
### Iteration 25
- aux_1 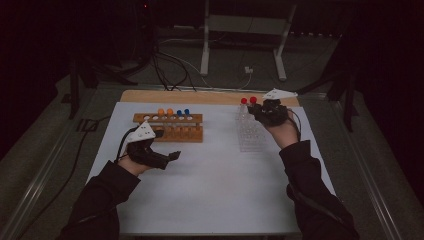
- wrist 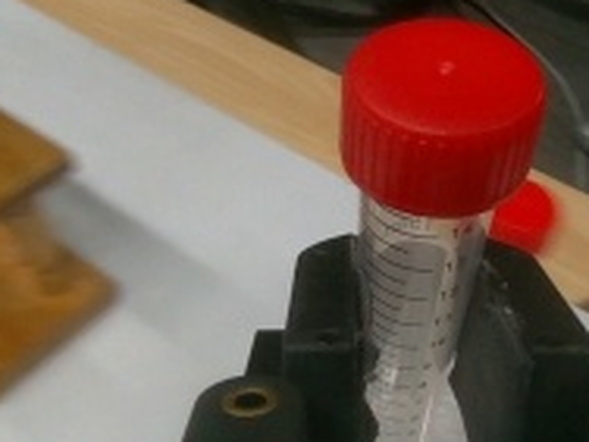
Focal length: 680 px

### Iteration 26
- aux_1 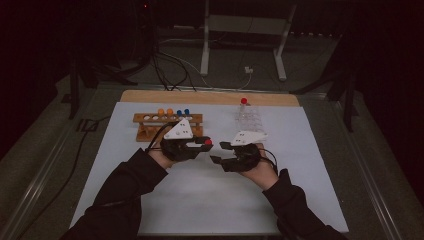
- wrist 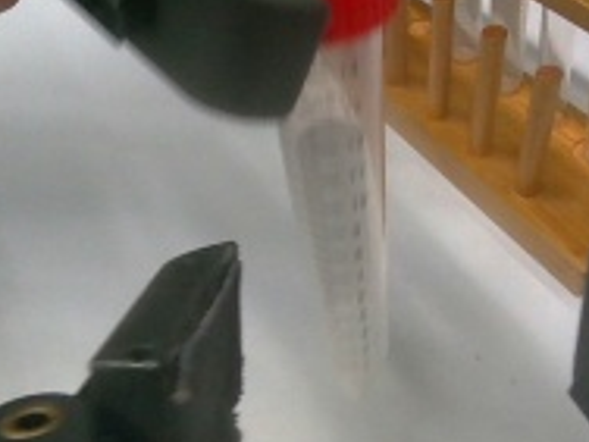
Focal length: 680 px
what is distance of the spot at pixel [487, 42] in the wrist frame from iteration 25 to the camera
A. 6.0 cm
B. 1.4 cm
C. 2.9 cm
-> A. 6.0 cm
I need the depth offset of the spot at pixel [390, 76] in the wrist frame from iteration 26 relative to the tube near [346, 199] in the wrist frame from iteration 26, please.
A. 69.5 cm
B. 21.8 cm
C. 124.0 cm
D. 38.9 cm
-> B. 21.8 cm
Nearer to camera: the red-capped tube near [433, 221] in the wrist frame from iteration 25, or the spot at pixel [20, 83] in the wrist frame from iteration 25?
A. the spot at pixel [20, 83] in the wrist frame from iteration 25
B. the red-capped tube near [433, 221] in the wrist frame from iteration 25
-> B. the red-capped tube near [433, 221] in the wrist frame from iteration 25
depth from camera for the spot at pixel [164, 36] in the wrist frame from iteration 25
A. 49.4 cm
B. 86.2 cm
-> A. 49.4 cm
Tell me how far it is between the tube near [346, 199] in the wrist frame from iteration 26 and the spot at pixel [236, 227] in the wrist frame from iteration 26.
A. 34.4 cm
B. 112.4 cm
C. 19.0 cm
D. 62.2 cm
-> C. 19.0 cm
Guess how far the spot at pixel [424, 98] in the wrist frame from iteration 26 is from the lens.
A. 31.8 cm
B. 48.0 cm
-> A. 31.8 cm
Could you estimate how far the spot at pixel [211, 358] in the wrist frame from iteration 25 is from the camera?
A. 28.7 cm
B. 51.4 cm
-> A. 28.7 cm
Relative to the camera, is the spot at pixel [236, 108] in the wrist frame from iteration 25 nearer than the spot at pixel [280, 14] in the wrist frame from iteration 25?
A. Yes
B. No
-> A. Yes
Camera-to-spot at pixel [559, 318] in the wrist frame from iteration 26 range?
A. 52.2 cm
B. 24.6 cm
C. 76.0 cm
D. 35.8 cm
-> B. 24.6 cm
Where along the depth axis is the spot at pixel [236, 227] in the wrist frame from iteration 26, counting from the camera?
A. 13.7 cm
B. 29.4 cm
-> B. 29.4 cm
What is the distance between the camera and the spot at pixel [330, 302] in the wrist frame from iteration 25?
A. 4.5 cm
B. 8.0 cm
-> B. 8.0 cm
